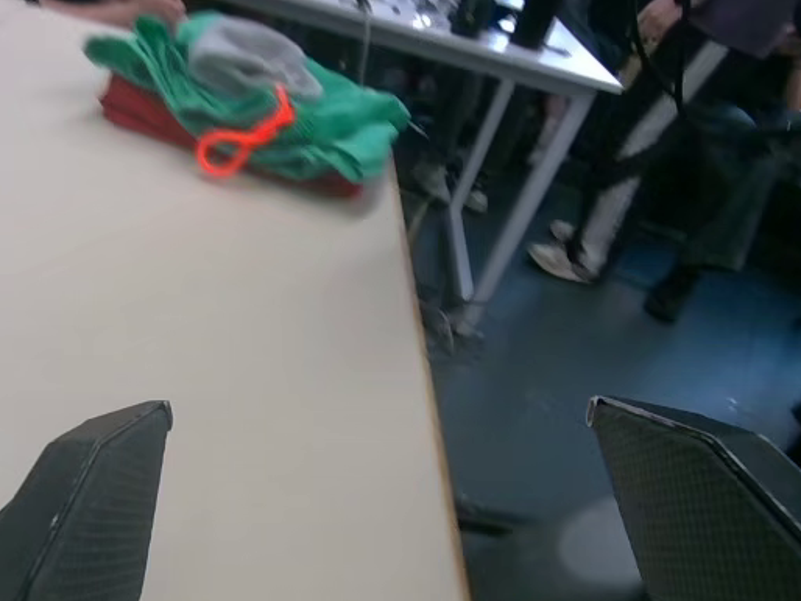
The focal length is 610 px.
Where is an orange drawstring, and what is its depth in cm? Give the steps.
Position in the image: (262, 134)
Edge pixels: (202, 165), (290, 106)
Apparent size = sqrt((290 - 202)^2 + (165 - 106)^2) = 106 px
Actual size ≈ 7.3 cm
Distance from the camera = focal length * actual size / apparent size = 610 * 7.3 / 106 = 42.0 cm
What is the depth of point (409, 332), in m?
0.34
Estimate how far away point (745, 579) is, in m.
0.07
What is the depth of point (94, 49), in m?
0.42
